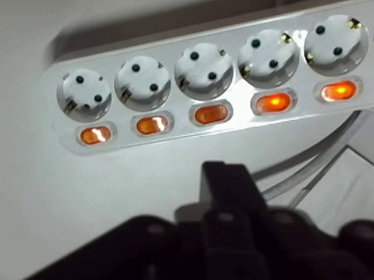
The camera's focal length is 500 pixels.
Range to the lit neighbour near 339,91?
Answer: About 34.3 cm.
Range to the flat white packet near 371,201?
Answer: About 42.3 cm.
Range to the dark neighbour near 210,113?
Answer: About 35.1 cm.
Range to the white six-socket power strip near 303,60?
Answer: About 33.6 cm.
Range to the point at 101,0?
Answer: About 36.0 cm.
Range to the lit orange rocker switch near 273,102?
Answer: About 34.7 cm.
